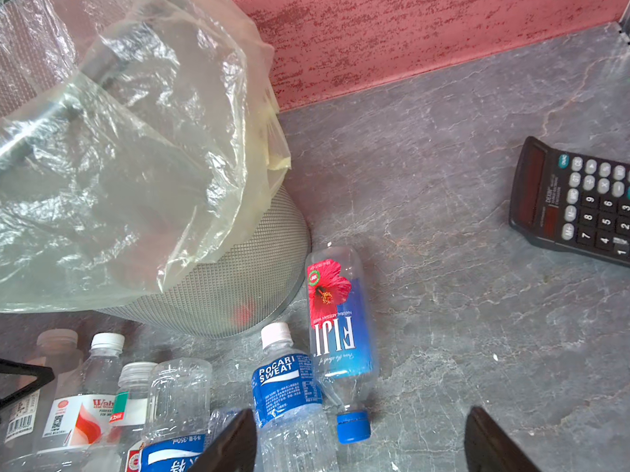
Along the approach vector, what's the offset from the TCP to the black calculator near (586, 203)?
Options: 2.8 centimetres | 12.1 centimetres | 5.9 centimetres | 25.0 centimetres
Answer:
25.0 centimetres
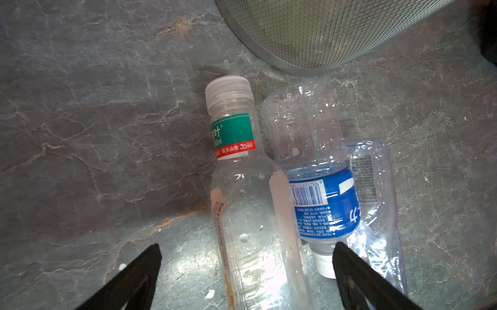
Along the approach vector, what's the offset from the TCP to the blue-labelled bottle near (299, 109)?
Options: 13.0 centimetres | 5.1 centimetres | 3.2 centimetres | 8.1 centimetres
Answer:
8.1 centimetres
